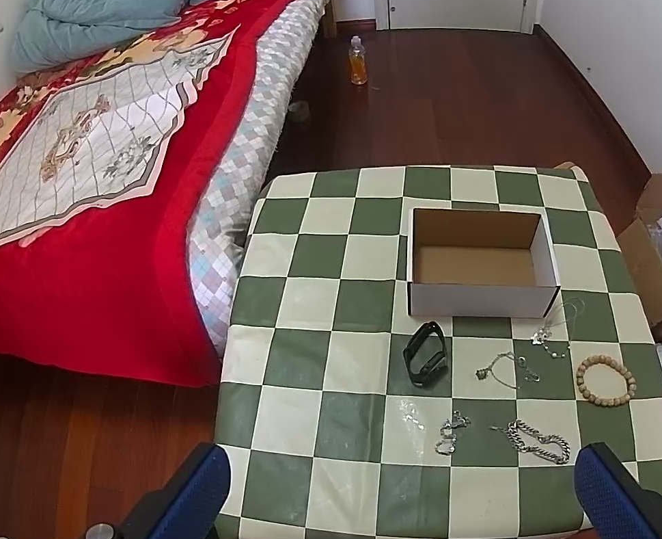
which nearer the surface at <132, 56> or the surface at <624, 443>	The surface at <624, 443>
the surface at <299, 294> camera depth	0.56 m
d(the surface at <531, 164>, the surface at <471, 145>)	0.23 m
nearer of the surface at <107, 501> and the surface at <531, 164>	The surface at <107, 501>
